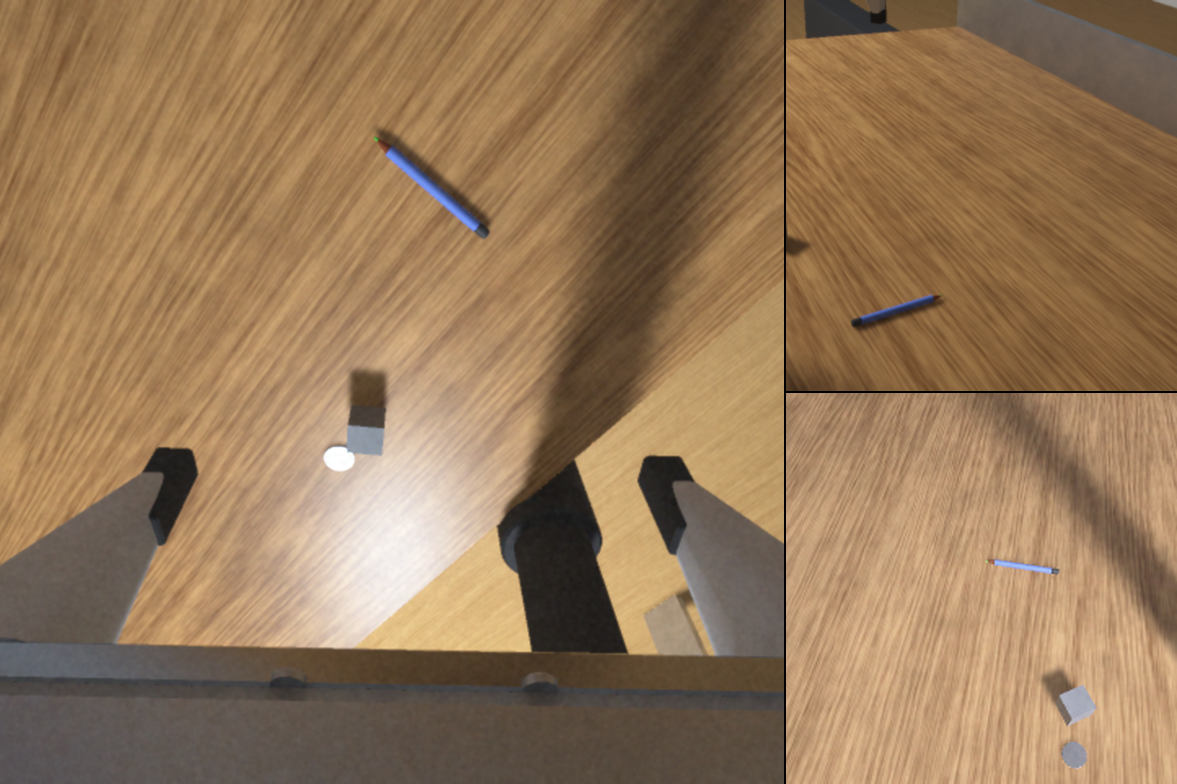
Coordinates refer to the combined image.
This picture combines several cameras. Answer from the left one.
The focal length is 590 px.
Along the viewing direction, how far away is the block at <366, 431>? Answer: I'd estimate 0.451 metres.
What is the depth value of the pen at <433, 189>? Answer: Somewhere near 0.377 metres.
How far back from the lens is the coin at <338, 457>? Answer: Its depth is about 0.499 metres.
Please identify which of the spot at pixel <665, 614> and the spot at pixel <369, 180> is nearest the camera. Answer: Pretty sure it's the spot at pixel <369, 180>.
Is the spot at pixel <643, 295> nearer the camera than the spot at pixel <329, 447>, or is it the reverse? Answer: The spot at pixel <643, 295>, it seems.
What distance is there between the block at <366, 431> and the coin at <338, 457>? Answer: Around 0.060 metres, point to point.
How far are the pen at <433, 189> and the spot at pixel <643, 295> from each other? Answer: Close to 0.169 metres.
Estimate depth: the spot at pixel <421, 25>. Answer: Roughly 0.337 metres from the viewpoint.
